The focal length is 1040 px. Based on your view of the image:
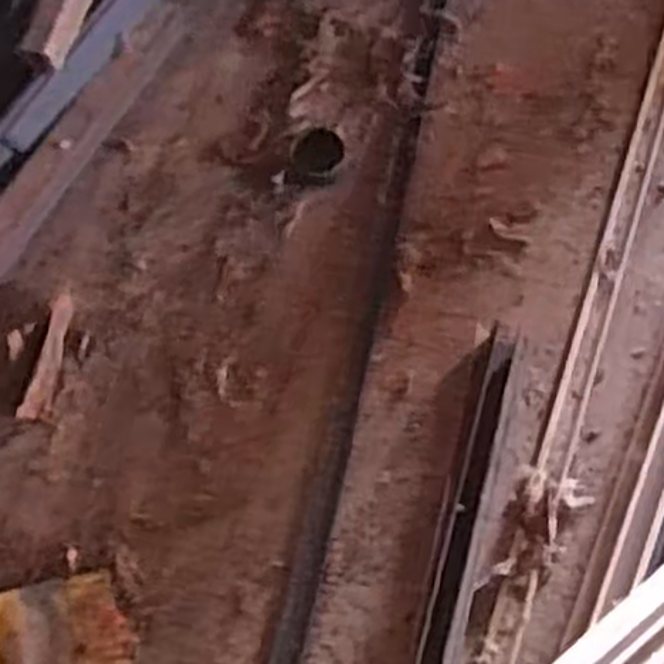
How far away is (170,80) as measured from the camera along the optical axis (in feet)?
2.575

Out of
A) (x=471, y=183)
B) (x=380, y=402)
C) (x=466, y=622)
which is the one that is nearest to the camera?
(x=466, y=622)

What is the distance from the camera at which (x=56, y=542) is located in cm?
63.9

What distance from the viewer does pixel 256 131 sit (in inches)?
29.35

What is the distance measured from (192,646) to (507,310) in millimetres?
291

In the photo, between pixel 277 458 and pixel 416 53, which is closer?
pixel 277 458

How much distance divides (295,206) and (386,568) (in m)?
0.257

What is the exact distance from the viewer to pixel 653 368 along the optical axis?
0.668 metres

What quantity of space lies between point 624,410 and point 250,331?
0.248 meters

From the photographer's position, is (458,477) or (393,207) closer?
(458,477)

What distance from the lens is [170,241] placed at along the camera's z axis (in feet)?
2.353

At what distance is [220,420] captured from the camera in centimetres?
66.1

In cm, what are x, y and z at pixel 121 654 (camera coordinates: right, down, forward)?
(-12.0, 18.4, 59.4)

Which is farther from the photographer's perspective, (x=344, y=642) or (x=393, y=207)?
(x=393, y=207)

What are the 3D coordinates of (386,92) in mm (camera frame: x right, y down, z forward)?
(40, -175, 760)

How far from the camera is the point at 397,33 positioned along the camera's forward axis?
782 mm

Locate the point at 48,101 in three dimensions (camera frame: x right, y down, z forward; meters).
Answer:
(-0.195, -0.159, 0.723)

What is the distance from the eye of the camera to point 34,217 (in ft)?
2.307

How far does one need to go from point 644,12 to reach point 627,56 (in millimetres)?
48

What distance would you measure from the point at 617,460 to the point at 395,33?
0.360 metres

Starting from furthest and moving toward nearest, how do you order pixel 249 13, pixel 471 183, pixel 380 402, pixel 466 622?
1. pixel 249 13
2. pixel 471 183
3. pixel 380 402
4. pixel 466 622

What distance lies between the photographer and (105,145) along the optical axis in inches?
29.08

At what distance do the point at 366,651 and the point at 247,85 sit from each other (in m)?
0.420
